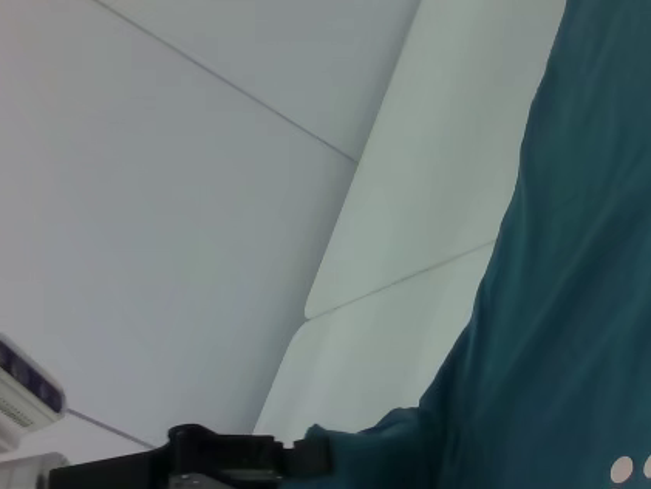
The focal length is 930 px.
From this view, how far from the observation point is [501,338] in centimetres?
58.6

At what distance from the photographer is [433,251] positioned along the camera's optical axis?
0.75 metres

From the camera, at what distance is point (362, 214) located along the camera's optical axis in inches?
37.76

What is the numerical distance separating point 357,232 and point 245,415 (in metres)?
0.22

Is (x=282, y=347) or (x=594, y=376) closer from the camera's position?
(x=594, y=376)

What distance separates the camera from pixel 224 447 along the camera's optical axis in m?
0.49

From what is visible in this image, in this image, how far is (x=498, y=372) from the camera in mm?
564

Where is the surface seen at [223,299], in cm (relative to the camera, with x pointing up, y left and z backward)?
(-5.7, 10.5, -97.2)

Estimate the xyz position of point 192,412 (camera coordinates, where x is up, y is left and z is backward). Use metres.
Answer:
(-0.167, 0.132, -0.936)

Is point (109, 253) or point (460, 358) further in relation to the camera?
point (109, 253)

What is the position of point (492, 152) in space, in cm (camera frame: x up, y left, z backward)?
(7.4, -13.3, -74.6)

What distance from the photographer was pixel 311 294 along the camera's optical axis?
0.98 meters

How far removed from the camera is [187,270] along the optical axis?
96.2 centimetres

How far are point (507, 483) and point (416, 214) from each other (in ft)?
1.20

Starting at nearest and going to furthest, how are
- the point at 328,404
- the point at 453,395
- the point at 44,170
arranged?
1. the point at 453,395
2. the point at 328,404
3. the point at 44,170

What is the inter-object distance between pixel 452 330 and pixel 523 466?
0.17 m

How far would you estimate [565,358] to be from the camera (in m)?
0.52

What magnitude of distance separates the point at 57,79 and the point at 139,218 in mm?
156

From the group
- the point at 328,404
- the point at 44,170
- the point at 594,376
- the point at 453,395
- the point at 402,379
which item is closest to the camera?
the point at 594,376

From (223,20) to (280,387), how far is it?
404 mm

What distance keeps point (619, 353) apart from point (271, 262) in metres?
0.56

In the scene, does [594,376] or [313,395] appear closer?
[594,376]

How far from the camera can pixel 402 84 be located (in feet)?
3.45
